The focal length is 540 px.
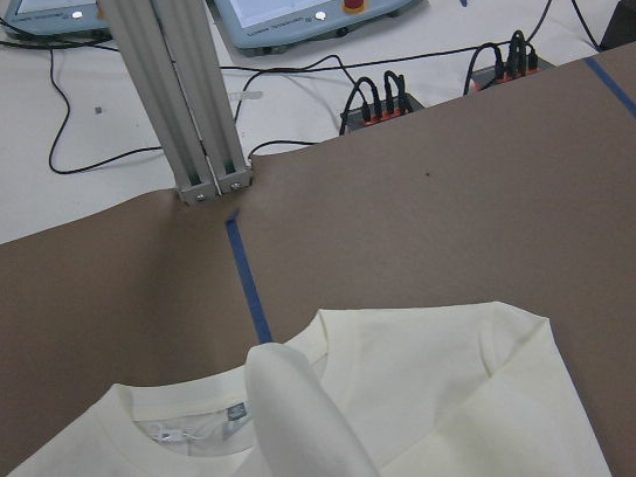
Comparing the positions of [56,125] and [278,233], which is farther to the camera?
[56,125]

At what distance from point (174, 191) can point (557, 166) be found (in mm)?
353

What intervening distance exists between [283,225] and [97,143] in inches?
14.16

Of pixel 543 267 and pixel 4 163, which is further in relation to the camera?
pixel 4 163

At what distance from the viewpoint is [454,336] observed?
0.42 meters

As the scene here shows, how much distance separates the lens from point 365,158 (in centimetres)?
52.0

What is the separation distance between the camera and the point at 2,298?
0.47 metres

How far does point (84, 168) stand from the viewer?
0.69 metres

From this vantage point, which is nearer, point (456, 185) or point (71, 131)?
point (456, 185)

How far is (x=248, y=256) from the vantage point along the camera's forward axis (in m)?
0.47

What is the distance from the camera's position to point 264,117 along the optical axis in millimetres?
707

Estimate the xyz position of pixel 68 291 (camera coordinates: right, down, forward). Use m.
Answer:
(-0.214, 0.046, 0.465)

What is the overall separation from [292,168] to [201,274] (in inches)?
5.31

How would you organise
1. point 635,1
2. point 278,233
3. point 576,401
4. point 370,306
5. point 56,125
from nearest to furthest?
point 576,401 → point 370,306 → point 278,233 → point 635,1 → point 56,125

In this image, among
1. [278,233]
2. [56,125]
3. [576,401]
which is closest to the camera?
[576,401]

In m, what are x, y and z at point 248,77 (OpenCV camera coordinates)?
(-0.095, -0.220, 0.752)

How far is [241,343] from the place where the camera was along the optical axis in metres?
0.43

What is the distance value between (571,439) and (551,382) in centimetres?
4.0

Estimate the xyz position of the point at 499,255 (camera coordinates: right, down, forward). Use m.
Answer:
(0.151, 0.014, 0.452)

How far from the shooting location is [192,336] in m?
0.43

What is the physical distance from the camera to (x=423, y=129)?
534mm

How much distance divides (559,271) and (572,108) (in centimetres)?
18.8

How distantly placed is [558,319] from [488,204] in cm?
11.8
